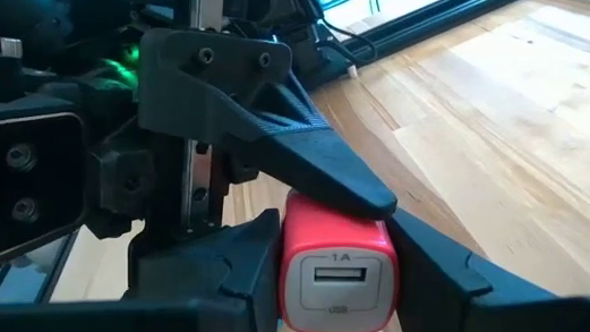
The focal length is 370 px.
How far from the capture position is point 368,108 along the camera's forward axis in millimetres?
445

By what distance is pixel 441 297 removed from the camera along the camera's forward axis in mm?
69

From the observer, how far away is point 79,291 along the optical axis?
0.38m

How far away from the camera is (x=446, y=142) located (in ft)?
1.16

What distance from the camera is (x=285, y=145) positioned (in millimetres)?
93

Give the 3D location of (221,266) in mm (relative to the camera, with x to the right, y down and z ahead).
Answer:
(-14, 19, 70)

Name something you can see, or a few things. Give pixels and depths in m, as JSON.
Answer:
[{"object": "red USB charger", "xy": [338, 255], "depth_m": 0.081}]

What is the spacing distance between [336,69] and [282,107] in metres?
0.41

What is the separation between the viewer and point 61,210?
12.4 cm

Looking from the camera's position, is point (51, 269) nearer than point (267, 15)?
No

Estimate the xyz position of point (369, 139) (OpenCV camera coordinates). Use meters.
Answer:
(0.082, -0.029, 0.399)

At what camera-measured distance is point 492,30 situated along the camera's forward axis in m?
0.48

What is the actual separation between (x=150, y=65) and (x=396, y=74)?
427 mm

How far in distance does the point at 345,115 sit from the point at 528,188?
0.22 m

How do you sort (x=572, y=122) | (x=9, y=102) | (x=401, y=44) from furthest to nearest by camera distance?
(x=401, y=44)
(x=572, y=122)
(x=9, y=102)

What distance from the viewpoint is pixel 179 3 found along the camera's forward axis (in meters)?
0.12

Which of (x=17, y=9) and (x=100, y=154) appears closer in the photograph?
(x=100, y=154)

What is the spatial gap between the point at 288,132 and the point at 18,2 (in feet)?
0.44
